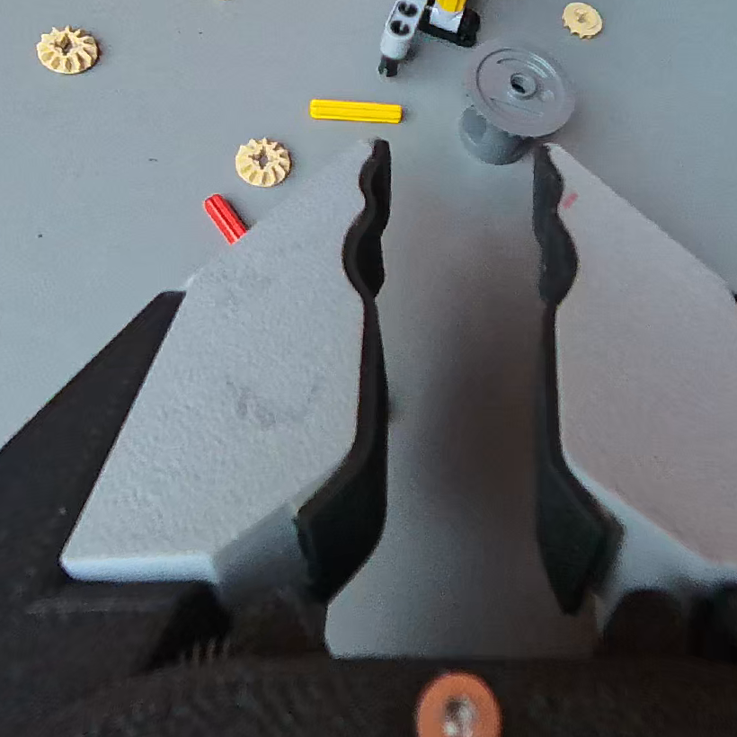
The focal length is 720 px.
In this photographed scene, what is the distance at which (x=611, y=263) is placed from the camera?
0.09 meters

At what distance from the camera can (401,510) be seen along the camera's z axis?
0.531 feet

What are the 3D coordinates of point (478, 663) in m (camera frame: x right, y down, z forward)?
(0.009, 0.021, 0.058)

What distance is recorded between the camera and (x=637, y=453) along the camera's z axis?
0.242 feet

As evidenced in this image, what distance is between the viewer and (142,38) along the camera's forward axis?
0.18 m

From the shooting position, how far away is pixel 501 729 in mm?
55

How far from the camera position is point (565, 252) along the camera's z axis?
0.321 feet

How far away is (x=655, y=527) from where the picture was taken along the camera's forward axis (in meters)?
0.07

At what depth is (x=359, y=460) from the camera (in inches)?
3.02

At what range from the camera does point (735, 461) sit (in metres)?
0.07
